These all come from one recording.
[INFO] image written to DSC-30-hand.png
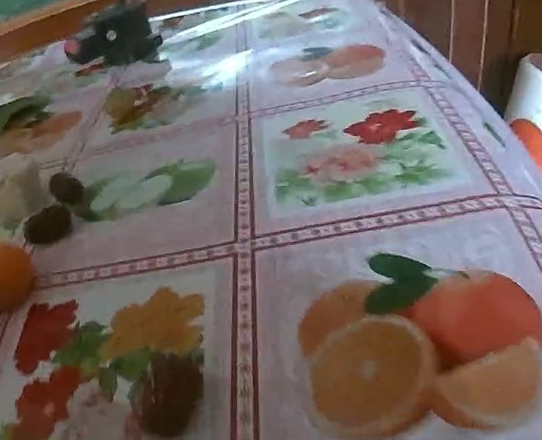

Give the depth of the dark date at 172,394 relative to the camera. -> 15.1cm
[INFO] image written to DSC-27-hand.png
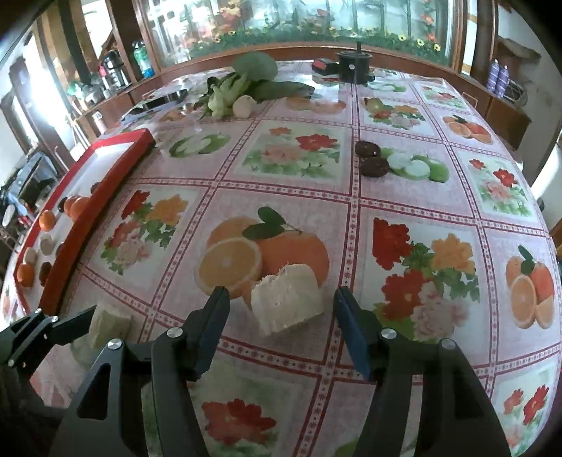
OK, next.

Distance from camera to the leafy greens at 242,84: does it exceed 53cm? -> No
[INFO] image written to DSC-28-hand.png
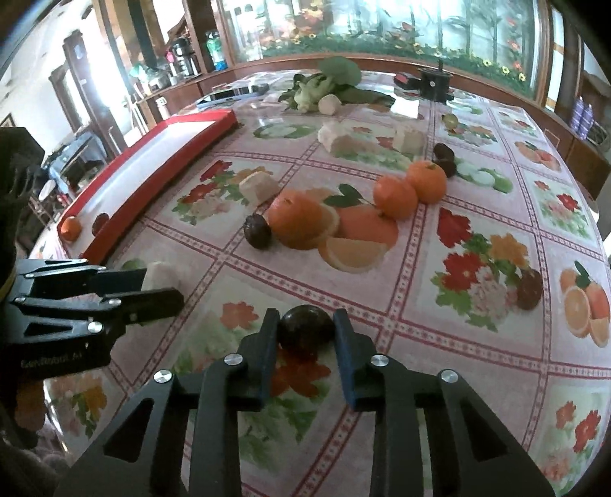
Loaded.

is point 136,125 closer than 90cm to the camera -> No
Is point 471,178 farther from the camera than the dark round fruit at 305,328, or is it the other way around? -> Point 471,178
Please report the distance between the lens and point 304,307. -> 11.5cm
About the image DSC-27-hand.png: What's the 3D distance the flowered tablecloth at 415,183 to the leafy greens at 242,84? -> 27.1cm
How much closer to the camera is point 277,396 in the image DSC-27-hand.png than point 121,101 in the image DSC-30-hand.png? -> 23.4cm
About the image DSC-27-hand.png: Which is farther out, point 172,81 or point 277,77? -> Point 172,81
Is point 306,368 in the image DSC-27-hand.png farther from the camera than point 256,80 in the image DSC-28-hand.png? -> No
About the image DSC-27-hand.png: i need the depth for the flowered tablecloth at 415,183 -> 16.7cm
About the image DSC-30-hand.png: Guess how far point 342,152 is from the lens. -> 24.1cm
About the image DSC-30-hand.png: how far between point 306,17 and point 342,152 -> 25.8cm
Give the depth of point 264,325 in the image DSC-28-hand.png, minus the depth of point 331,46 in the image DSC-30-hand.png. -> -25.9cm
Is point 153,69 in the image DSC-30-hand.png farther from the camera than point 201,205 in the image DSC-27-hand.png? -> Yes
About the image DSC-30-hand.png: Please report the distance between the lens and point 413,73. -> 29.8cm
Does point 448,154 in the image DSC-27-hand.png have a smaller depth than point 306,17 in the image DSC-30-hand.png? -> Yes
